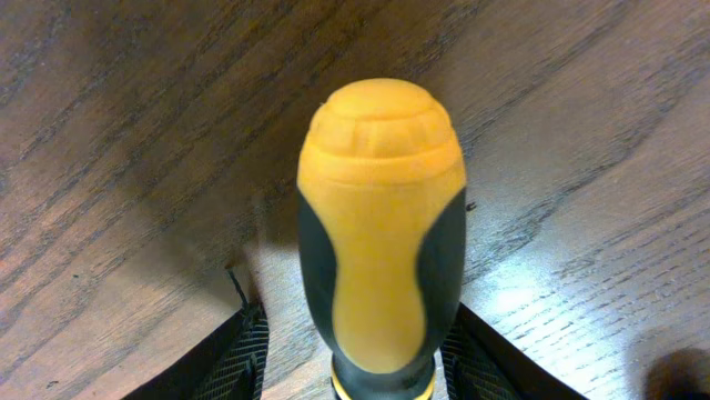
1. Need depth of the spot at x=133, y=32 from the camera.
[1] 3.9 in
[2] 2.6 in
[2]
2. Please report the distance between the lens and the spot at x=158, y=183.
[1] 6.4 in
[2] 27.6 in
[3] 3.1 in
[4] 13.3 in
[3]
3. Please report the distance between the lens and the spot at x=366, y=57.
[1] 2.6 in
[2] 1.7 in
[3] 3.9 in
[1]
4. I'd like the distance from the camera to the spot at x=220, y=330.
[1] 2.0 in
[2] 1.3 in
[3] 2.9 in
[3]
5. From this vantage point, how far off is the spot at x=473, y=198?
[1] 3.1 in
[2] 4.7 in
[1]
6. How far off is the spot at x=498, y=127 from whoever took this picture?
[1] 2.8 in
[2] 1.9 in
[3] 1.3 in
[1]
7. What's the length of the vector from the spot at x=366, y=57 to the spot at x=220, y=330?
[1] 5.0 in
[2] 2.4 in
[2]
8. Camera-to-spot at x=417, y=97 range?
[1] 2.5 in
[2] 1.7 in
[1]
